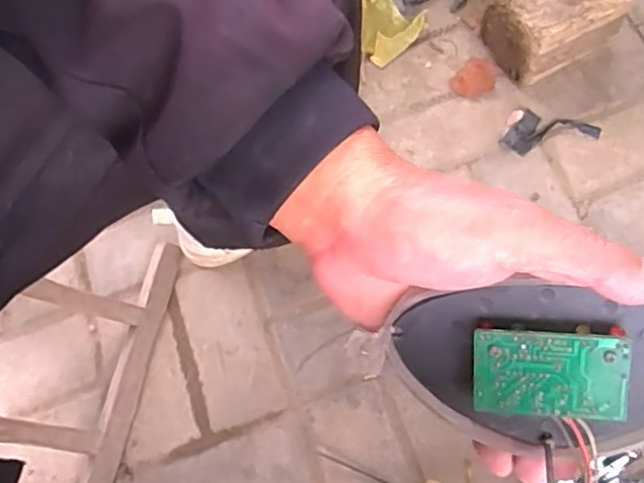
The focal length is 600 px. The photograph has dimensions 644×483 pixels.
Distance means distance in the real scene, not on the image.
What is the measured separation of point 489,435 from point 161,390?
1.784ft

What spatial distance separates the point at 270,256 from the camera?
75.6cm

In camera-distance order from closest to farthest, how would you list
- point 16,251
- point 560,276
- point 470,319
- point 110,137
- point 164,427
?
point 560,276
point 470,319
point 110,137
point 16,251
point 164,427

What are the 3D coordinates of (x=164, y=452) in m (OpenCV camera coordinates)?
(-0.173, 0.234, 0.711)

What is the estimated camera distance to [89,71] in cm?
25.7

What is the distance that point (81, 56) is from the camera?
0.828 ft

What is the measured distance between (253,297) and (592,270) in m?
0.579

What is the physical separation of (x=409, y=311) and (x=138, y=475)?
1.849 feet

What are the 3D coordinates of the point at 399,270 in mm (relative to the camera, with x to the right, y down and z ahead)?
(31, 12, 237)

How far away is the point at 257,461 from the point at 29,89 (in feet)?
1.636

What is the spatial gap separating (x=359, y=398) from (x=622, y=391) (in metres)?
0.483

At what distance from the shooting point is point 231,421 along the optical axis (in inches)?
28.01

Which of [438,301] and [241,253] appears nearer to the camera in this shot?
[438,301]

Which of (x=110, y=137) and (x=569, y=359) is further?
(x=110, y=137)

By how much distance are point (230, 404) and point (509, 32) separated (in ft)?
1.825

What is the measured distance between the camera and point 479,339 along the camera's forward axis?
0.790ft

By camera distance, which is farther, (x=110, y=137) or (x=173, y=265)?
(x=173, y=265)

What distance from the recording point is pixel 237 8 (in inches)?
9.05

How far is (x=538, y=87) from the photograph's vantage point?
79.8 cm

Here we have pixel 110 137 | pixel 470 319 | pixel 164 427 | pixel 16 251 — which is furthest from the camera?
pixel 164 427

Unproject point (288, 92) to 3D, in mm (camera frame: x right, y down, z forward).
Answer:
(-13, -57, 229)

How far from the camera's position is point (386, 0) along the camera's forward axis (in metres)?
0.839

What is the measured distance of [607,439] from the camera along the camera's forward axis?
246 millimetres
